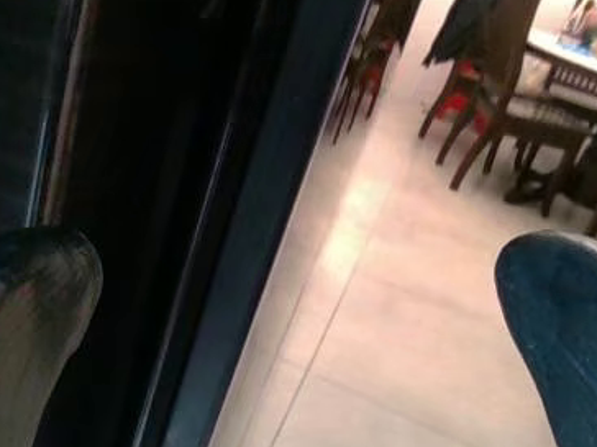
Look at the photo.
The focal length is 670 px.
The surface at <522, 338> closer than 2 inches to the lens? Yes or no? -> No.
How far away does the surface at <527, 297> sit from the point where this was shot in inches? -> Approx. 3.8 inches.
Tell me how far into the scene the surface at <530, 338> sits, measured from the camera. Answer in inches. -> Approx. 3.8 inches.
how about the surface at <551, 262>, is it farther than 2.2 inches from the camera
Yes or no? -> Yes.
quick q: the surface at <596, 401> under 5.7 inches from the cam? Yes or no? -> Yes.
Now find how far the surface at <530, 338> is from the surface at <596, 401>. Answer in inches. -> Approx. 0.6 inches.
